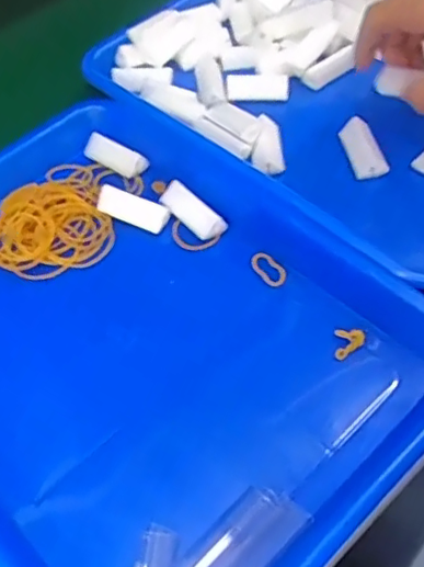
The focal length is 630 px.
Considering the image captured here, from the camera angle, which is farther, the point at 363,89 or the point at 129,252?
the point at 363,89

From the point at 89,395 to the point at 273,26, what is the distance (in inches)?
12.61

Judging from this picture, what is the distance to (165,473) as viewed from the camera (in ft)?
1.097

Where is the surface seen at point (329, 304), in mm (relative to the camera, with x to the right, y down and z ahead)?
(68, 13, 370)

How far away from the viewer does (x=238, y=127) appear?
0.446m

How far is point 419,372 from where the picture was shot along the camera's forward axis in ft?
1.100

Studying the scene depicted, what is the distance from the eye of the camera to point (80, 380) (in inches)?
14.76

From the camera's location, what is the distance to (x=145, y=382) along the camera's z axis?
376mm

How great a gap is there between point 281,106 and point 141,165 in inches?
4.64

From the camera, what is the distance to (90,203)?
0.427 m

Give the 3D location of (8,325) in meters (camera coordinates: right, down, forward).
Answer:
(-0.127, 0.026, 0.385)

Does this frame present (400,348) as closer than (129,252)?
Yes

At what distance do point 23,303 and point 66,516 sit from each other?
5.50 inches

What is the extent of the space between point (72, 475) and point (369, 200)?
0.840ft

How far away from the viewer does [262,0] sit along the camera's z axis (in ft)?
1.795

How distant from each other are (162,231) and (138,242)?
0.018 metres

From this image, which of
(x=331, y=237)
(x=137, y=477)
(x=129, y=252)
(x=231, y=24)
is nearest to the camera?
(x=137, y=477)

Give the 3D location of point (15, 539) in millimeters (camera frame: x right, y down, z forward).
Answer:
(-94, 121, 291)

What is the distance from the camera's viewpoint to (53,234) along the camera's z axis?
0.403 metres

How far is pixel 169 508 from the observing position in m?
0.317

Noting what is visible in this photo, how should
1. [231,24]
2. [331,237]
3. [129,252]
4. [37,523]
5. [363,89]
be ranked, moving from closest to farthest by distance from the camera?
[37,523]
[331,237]
[129,252]
[363,89]
[231,24]

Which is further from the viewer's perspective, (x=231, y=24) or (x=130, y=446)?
(x=231, y=24)

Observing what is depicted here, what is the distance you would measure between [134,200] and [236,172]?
0.069m
